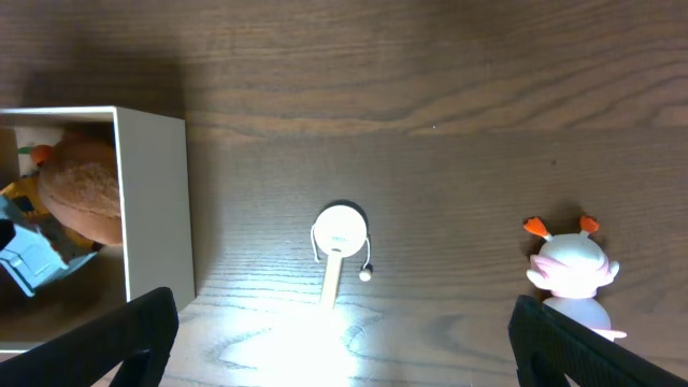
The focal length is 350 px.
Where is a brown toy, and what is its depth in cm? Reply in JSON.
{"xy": [77, 176], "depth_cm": 27.1}
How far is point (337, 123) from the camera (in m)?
0.34
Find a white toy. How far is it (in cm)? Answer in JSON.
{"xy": [572, 268], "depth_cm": 29.5}
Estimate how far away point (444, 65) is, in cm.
32.5
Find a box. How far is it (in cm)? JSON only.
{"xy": [148, 263], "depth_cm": 27.7}
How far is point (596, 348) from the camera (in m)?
0.07
